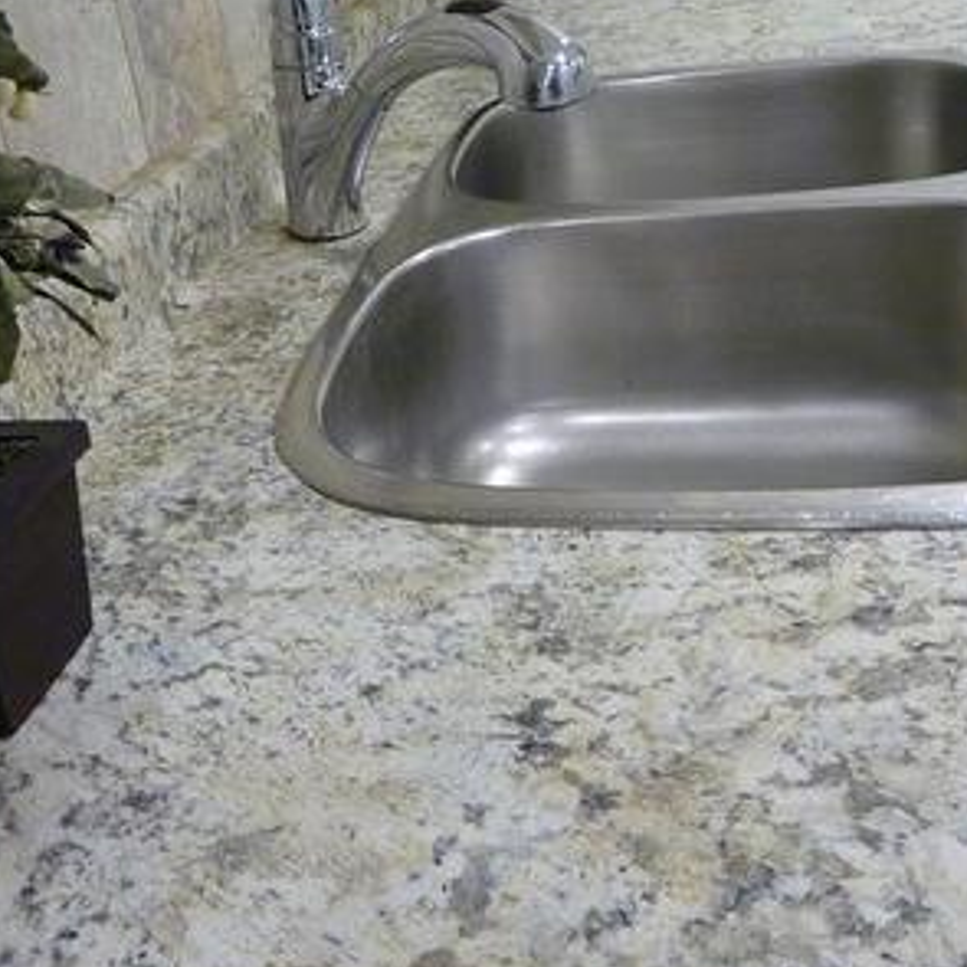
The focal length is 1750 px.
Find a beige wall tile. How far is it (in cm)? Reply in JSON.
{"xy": [165, 4], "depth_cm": 105.9}
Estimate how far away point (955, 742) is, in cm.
63.7
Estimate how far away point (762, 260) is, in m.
1.06
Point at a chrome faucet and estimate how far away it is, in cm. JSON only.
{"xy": [385, 73], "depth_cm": 104.7}
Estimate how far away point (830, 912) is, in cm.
59.1
